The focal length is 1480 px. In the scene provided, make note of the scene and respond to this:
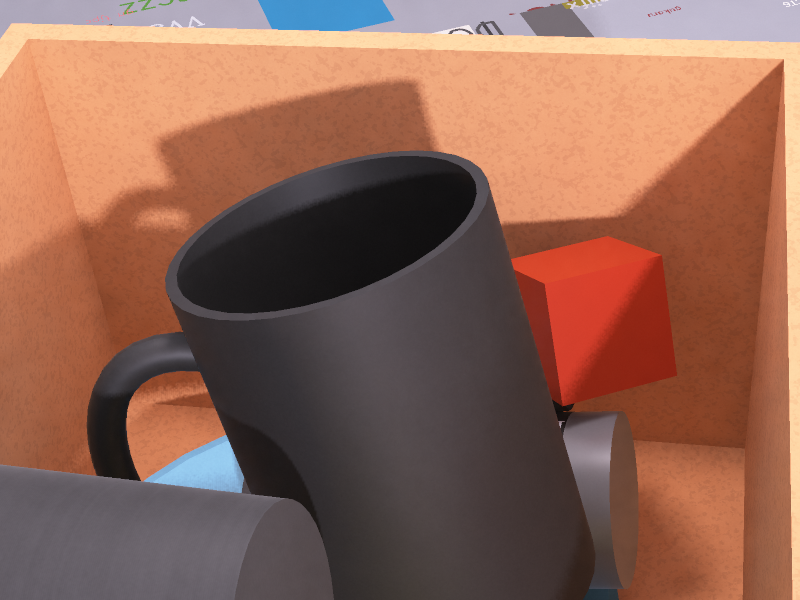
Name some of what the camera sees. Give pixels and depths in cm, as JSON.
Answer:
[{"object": "block", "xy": [597, 317], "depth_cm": 44.3}]

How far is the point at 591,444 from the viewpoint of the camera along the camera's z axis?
441 millimetres

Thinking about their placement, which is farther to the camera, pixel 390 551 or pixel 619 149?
pixel 619 149

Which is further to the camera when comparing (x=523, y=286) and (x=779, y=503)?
(x=523, y=286)

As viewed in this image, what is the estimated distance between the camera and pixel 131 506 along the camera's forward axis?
31.0 centimetres

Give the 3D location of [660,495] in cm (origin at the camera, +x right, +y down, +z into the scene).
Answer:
(9.4, 7.0, 53.5)

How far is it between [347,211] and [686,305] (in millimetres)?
159

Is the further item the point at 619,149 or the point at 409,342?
the point at 619,149

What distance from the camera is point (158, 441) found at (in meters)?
0.58

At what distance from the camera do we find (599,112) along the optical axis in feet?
1.52

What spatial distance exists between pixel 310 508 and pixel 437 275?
0.221ft

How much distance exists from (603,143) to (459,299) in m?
0.15

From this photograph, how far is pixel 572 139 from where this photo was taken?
0.47 meters

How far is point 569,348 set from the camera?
44.2 centimetres

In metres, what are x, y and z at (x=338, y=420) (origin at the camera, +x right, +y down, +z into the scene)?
(-0.014, 0.027, 0.338)

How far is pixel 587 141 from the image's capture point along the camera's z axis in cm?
47.2

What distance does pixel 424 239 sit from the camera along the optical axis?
399 millimetres

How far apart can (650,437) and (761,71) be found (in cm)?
16.3
